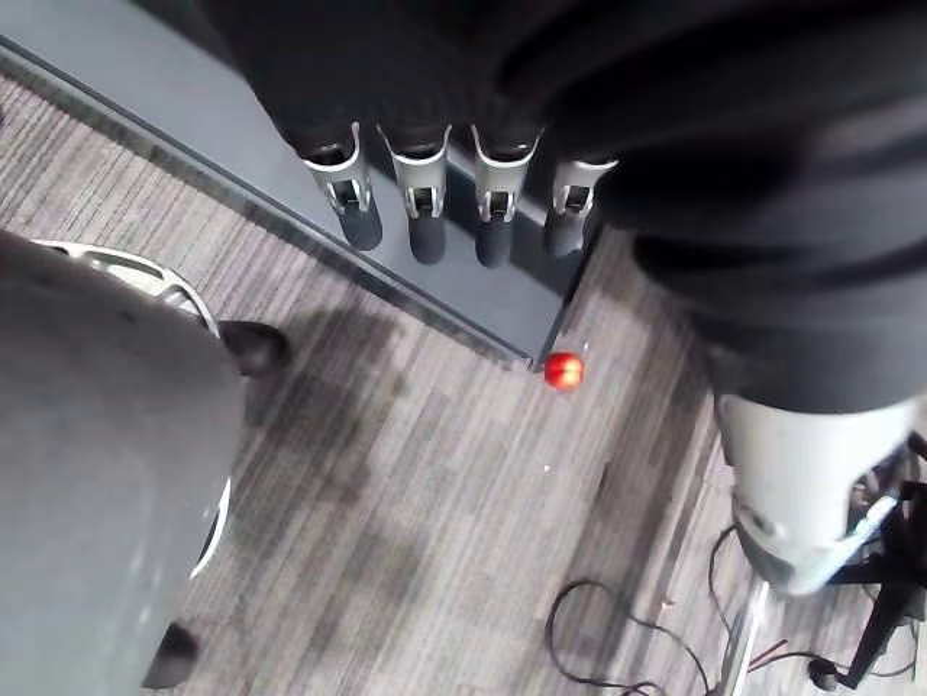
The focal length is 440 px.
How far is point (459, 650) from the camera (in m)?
0.629
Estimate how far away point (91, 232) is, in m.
0.476
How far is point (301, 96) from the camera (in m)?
0.080
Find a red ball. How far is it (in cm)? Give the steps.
Position in the image: (564, 371)
Endpoints: (564, 351), (564, 390)
Apparent size = 390 - 351 = 39 px
Physical size: about 5.7 cm
Depth = focal length * physical size / apparent size = 440 * 5.7 / 39 = 64.3 cm
